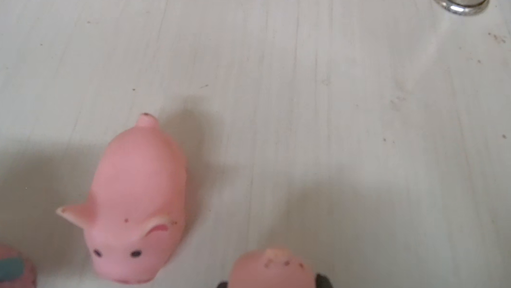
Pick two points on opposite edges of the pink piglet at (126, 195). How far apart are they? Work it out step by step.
Real size: about 3.6 cm
Edges: (95, 171), (182, 239)
Size in pixels = sqrt((182 - 95)^2 + (239 - 171)^2) = 110 px
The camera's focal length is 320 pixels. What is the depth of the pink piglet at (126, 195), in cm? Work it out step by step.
Distance from the camera = focal length * real size / size in pixels = 320 * 3.6 / 110 = 10.5 cm
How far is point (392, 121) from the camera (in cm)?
14.8
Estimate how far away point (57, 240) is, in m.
0.125
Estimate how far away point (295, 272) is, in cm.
8.4
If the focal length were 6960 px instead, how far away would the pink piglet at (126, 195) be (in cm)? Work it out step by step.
Distance from the camera = focal length * real size / size in pixels = 6960 * 3.6 / 110 = 227.8 cm
